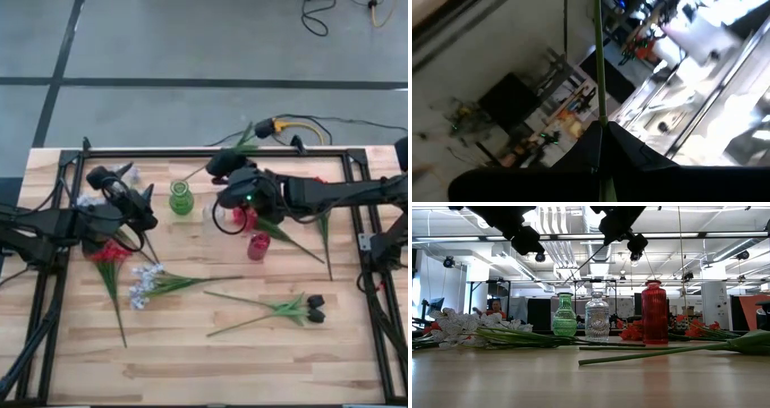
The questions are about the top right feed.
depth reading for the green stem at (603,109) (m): 0.11
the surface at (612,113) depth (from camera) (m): 4.73
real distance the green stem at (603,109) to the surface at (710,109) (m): 3.27
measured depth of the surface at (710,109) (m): 2.80
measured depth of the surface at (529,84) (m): 3.10
